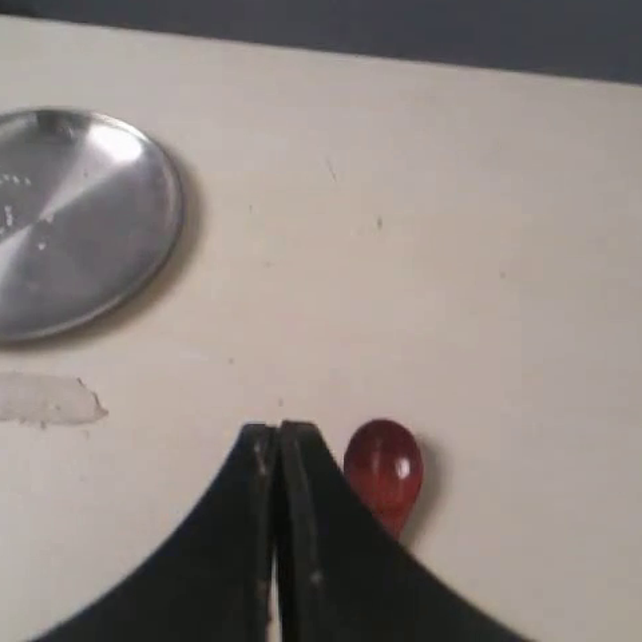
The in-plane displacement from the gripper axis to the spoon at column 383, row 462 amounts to 2.0 in to the right and 4.8 in down.
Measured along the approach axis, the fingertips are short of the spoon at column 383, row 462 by 7.0 in.
